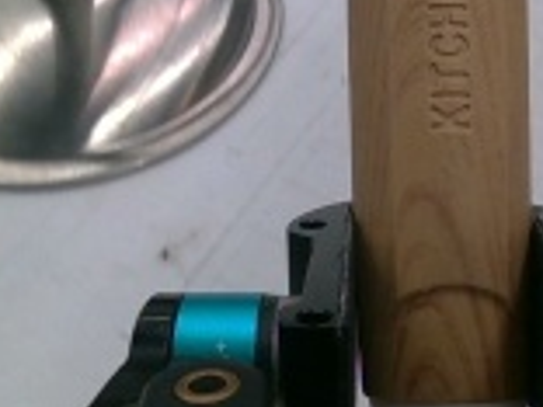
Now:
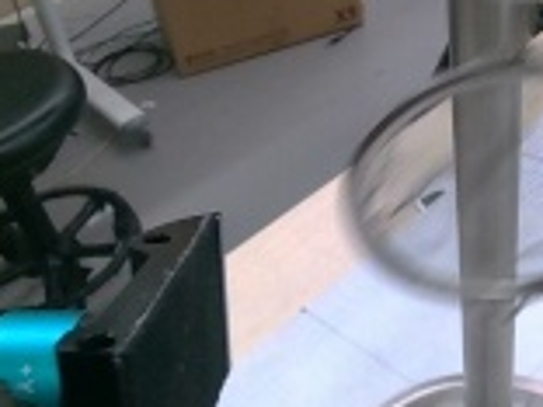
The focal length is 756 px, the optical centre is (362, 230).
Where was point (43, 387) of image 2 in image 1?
on the gripper
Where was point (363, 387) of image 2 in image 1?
out of view
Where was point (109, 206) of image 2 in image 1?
out of view
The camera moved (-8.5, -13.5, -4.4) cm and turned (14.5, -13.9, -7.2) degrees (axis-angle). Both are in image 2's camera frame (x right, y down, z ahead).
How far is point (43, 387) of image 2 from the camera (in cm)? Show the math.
In image 1: it moves with the camera, so can't triangulate
Depth by eye ≈ 7.8 cm
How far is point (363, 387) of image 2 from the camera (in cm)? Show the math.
In image 1: out of view, so can't triangulate
Depth by eye ≈ 39.8 cm
